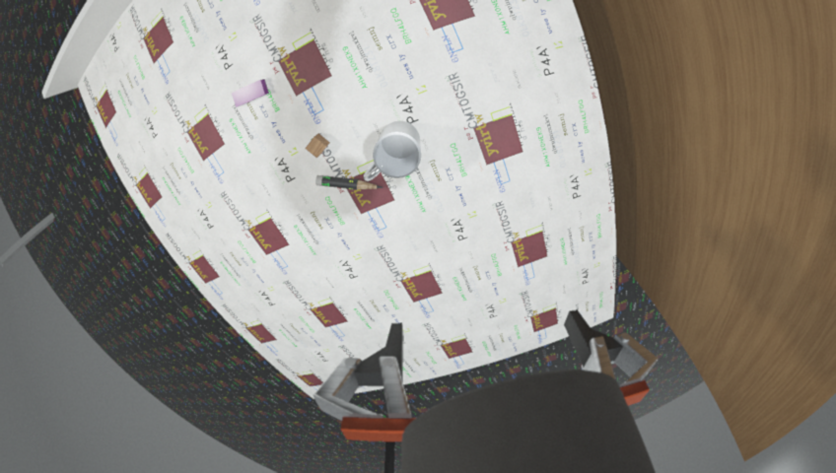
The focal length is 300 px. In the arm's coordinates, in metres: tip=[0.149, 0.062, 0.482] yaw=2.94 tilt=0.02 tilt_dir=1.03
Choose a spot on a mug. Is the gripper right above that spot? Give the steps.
Mug: at (395, 152)
Spot straight below the gripper: (436, 134)
Error right in the picture ≈ -0.066 m
Error up in the picture ≈ -0.026 m
Picture right, in the arm's axes = (cos(yaw), sin(yaw)) = (cos(2.94), sin(2.94)) = (-0.980, 0.200)
Picture up, in the arm's axes = (-sin(yaw), cos(yaw)) = (-0.200, -0.980)
Move = error right * picture right + error up * picture up = -0.066 * (-0.980, 0.200) + (-0.026) * (-0.200, -0.980) = (0.070, 0.012) m
Goal = tip + move = (0.149, 0.062) + (0.070, 0.012) = (0.219, 0.074) m
Distance to move = sqrt(0.070^2 + 0.012^2) = 0.071 m
Lined up (within 0.02 m)? 0.071 >= 0.02, so no
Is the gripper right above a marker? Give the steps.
Marker: at (343, 182)
Spot straight below the gripper: (436, 134)
Error right in the picture ≈ -0.155 m
Error up in the picture ≈ -0.069 m
Picture right, in the arm's axes = (cos(yaw), sin(yaw)) = (cos(2.94), sin(2.94)) = (-0.980, 0.200)
Picture up, in the arm's axes = (-sin(yaw), cos(yaw)) = (-0.200, -0.980)
Move = error right * picture right + error up * picture up = -0.155 * (-0.980, 0.200) + (-0.069) * (-0.200, -0.980) = (0.166, 0.037) m
Goal = tip + move = (0.149, 0.062) + (0.166, 0.037) = (0.315, 0.099) m
Distance to move = sqrt(0.166^2 + 0.037^2) = 0.170 m
Lined up (within 0.02 m)? 0.170 >= 0.02, so no
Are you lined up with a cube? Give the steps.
Cube: at (317, 145)
Spot straight below the gripper: (436, 134)
Error right in the picture ≈ -0.187 m
Error up in the picture ≈ 0.000 m
Picture right, in the arm's axes = (cos(yaw), sin(yaw)) = (cos(2.94), sin(2.94)) = (-0.980, 0.200)
Picture up, in the arm's axes = (-sin(yaw), cos(yaw)) = (-0.200, -0.980)
Move = error right * picture right + error up * picture up = -0.187 * (-0.980, 0.200) + 0.000 * (-0.200, -0.980) = (0.183, -0.037) m
Goal = tip + move = (0.149, 0.062) + (0.183, -0.037) = (0.332, 0.025) m
Distance to move = sqrt(0.183^2 + (-0.037)^2) = 0.187 m
Lined up (within 0.02 m)? 0.187 >= 0.02, so no
